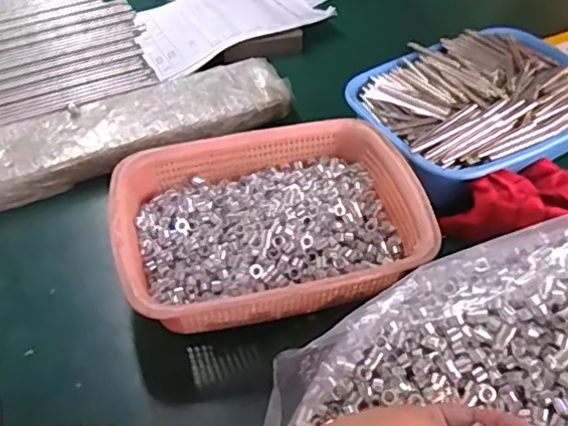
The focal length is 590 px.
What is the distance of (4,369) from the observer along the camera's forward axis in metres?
0.511

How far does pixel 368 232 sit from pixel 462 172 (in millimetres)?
116

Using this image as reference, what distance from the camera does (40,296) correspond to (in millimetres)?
572

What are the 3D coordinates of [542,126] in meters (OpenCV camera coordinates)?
(0.277, -0.093, 0.645)

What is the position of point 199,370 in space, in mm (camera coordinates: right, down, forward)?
(-80, 148, 552)

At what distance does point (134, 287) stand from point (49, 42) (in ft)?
1.427

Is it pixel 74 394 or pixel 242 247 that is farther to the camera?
pixel 242 247

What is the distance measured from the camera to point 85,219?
2.100 feet

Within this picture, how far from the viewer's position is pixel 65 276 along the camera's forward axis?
0.587 m

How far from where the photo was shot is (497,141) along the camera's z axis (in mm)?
626

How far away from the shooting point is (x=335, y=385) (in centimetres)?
46.5

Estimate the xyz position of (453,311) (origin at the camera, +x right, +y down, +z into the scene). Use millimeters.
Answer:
(134, 78, 470)

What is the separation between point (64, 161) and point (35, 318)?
0.636 feet

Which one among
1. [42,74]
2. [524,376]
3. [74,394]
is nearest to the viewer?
[524,376]

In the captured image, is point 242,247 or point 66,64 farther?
point 66,64

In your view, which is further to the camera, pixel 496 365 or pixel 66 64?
pixel 66 64

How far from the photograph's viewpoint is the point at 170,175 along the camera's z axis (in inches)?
24.75

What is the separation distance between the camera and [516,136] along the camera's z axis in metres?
0.633

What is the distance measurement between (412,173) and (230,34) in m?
0.385

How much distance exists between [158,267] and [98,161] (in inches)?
7.26

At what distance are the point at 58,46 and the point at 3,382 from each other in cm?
45.0

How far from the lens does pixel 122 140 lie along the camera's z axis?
68.4 cm

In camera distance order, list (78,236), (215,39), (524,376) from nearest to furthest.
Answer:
(524,376) → (78,236) → (215,39)
